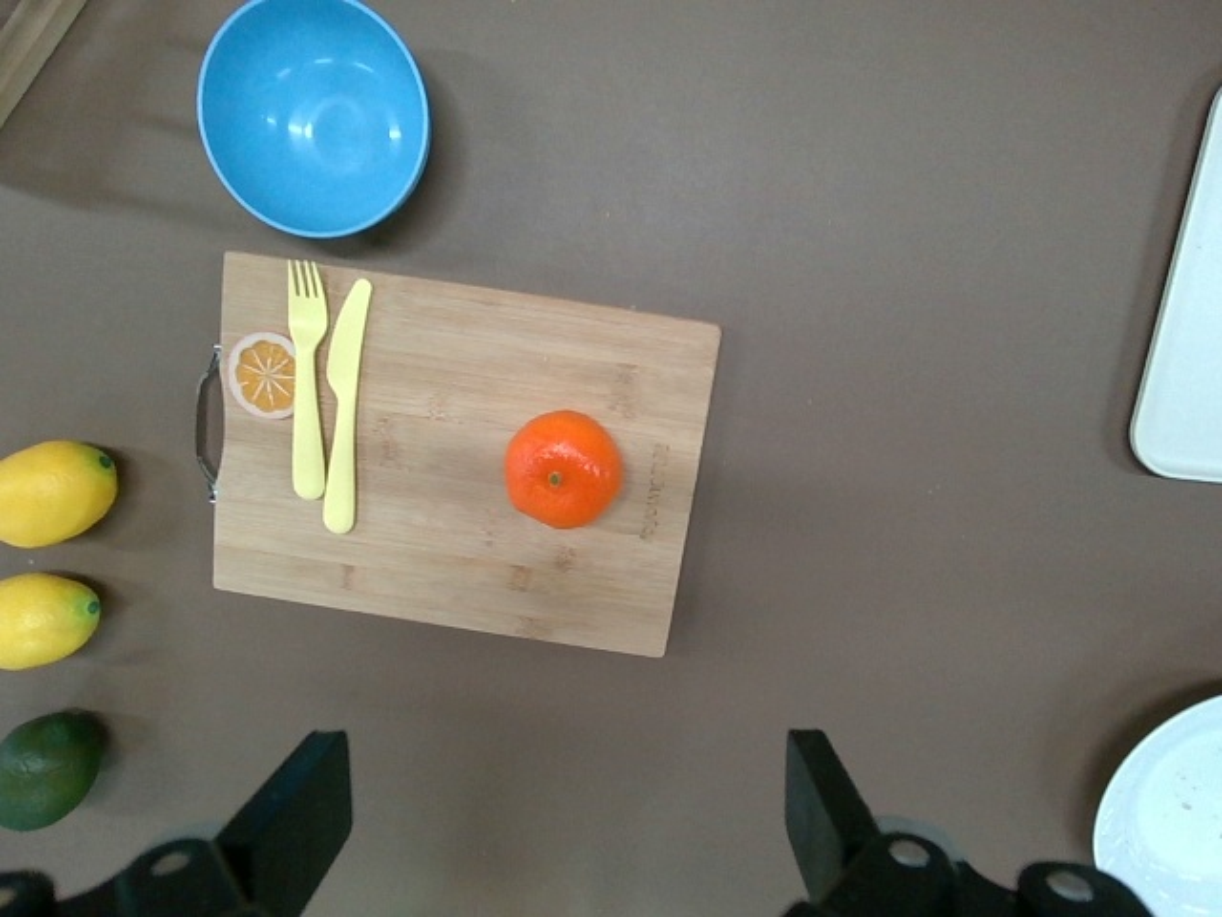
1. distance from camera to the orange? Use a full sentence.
The orange sits 17.4 inches from the camera.
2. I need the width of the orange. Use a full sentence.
The width across the orange works out to 2.9 inches.
